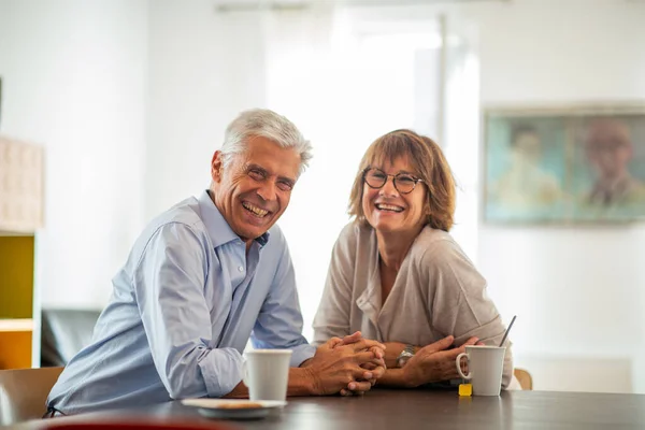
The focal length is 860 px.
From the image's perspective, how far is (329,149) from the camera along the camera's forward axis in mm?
5207

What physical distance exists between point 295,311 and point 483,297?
497 millimetres

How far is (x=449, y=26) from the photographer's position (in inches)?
207

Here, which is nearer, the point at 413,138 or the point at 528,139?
the point at 413,138

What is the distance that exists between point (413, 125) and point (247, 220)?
3365mm

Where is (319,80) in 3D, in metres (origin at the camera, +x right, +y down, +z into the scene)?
(-0.02, -0.83, 5.28)

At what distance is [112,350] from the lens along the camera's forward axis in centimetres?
197

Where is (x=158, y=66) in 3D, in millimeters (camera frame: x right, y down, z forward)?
(-1065, -967, 5574)

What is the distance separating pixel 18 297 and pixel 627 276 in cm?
336

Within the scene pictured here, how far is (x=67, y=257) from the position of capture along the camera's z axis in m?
4.48

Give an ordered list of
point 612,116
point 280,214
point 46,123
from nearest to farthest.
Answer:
point 280,214
point 46,123
point 612,116

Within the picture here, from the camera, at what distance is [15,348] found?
3.43 metres

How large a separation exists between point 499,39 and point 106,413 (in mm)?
4282

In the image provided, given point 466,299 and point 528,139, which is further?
point 528,139

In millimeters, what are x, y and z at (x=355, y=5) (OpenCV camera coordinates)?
(206, -1311, 5383)

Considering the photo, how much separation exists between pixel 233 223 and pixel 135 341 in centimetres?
36

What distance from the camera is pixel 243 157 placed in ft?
6.79

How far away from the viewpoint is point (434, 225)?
2.52 m

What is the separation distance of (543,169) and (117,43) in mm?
2661

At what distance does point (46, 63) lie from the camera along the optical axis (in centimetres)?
429

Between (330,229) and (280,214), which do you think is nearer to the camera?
(280,214)

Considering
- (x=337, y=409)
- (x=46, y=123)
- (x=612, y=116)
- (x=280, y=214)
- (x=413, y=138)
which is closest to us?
(x=337, y=409)

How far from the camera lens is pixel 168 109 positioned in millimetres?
5539
